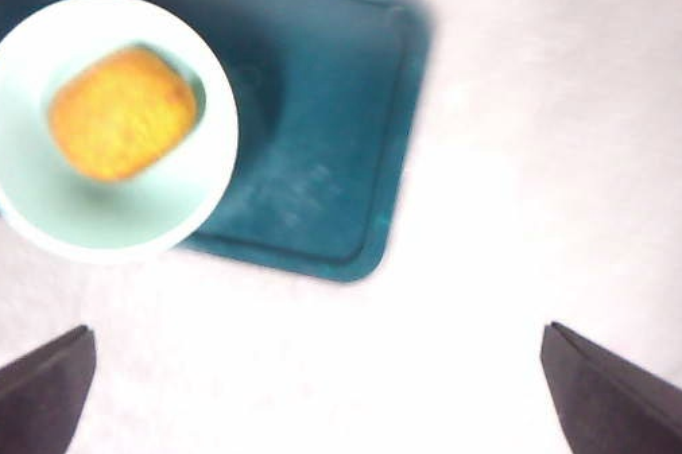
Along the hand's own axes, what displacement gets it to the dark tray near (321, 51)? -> The hand-frame displacement from the fingertips to the dark tray near (321, 51) is 0.1 inches to the right, 1.0 inches up and 9.3 inches forward.
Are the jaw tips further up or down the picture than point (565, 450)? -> In the picture, the jaw tips appear further up.
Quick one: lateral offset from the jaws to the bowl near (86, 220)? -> For the bowl near (86, 220): 4.6 inches to the left.
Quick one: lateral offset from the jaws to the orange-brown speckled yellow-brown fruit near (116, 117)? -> For the orange-brown speckled yellow-brown fruit near (116, 117): 3.8 inches to the left.
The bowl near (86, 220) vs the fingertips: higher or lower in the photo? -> In the photo, the bowl near (86, 220) appears higher than the fingertips.
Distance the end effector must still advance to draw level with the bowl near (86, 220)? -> 6.9 inches or so.
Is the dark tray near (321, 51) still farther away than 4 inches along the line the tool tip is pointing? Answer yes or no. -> yes
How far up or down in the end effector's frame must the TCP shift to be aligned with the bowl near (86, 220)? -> In the end effector's frame, the vertical correction needed to align with the bowl near (86, 220) is 1.9 inches down.
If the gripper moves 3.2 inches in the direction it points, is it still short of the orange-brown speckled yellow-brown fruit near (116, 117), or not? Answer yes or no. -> yes
